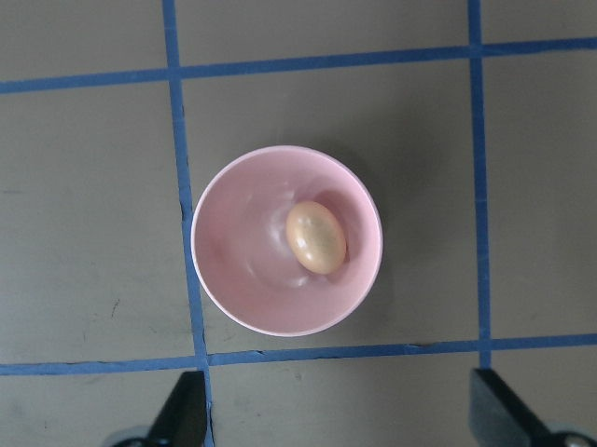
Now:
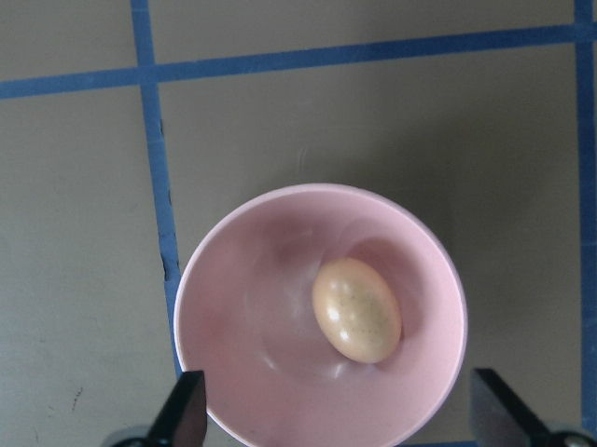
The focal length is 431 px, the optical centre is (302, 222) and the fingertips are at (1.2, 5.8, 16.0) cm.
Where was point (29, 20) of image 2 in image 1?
[92, 33]
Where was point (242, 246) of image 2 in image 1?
[237, 190]
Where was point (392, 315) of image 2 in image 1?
[338, 241]
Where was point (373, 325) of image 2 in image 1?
[326, 248]
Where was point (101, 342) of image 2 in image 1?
[134, 265]
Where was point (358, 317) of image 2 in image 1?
[316, 242]
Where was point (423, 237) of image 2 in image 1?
[359, 188]
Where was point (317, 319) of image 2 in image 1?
[289, 244]
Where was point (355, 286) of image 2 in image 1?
[315, 221]
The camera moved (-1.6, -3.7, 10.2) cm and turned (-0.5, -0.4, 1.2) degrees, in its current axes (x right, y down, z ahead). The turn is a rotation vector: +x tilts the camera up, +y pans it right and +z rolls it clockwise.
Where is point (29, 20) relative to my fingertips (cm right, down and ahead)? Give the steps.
In image 1: (92, 33)
Lens distortion: small
Without the rotation = (92, 33) rotated by (0.5, 0.4, -1.2) degrees = (91, 34)
Disparity in x = 91 − 29 = 62 px
Pixels from centre = 91 − 302 = -211 px
Depth = (focal length × move right − pixels from centre × move ahead) ÷ disparity = (431 × (-1.6) − (-211) × 10.2) ÷ 62 = (-689.6 − (-2152.2)) ÷ 62 = 1462.6 ÷ 62 = 23.6 cm
Right of the camera = (x − centre x) × depth ÷ focal length = (29 − 302) × 23.6 ÷ 431 = -14.9 cm
Down from the camera = (y − centre y) × depth ÷ focal length = (20 − 222) × 23.6 ÷ 431 = -11.1 cm
From the fingertips = (right, down, depth) − fingertips = (-14.9, -11.1, 23.6) − (1.2, 5.8, 16.0) = (-16.1, -16.9, 7.6) cm
Between the fingers? no
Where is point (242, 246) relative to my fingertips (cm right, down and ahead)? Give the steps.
In image 1: (237, 190)
Lens distortion: small
Without the rotation = (237, 190) rotated by (0.5, 0.4, -1.2) degrees = (239, 188)
Disparity in y = 188 − 246 = -58 px
Pixels from centre = 188 − 222 = -34 px
Depth = (focal length × move down − pixels from centre × move ahead) ÷ disparity = (431 × (-3.7) − (-34) × 10.2) ÷ (-58) = (-1594.7 − (-346.8)) ÷ (-58) = -1247.9 ÷ (-58) = 21.5 cm
Right of the camera = (x − centre x) × depth ÷ focal length = (242 − 302) × 21.5 ÷ 431 = -3.0 cm
Down from the camera = (y − centre y) × depth ÷ focal length = (246 − 222) × 21.5 ÷ 431 = 1.2 cm
From the fingertips = (right, down, depth) − fingertips = (-3.0, 1.2, 21.5) − (1.2, 5.8, 16.0) = (-4.2, -4.6, 5.5) cm
Between the fingers? no
